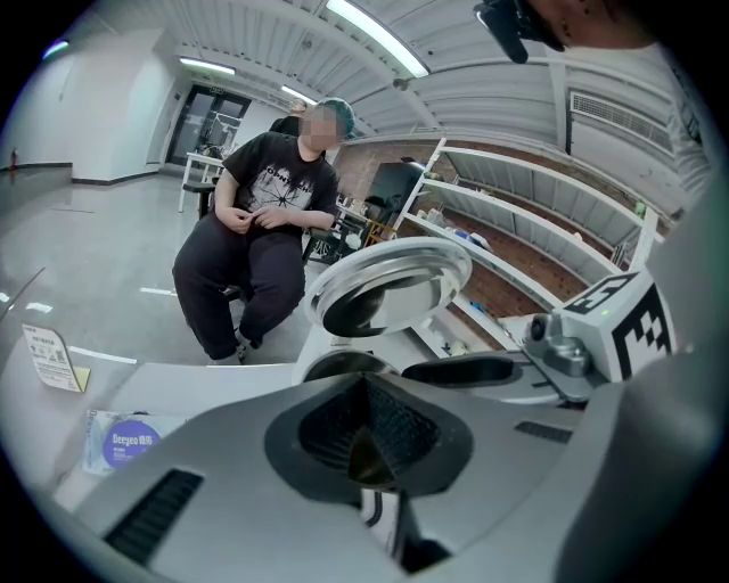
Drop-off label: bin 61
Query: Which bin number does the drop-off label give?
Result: Bin 61
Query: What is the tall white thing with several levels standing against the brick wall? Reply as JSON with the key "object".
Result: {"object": "shelving unit"}
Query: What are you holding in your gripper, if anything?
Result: A shiny round metal lid or dish, it seems
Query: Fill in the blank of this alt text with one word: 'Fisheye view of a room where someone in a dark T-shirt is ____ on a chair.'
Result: Sitting
Query: Compare point (375,162) with the person seen at (268,227): which one is closer to the camera?
Result: the person seen at (268,227)
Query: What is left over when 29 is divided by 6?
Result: 5
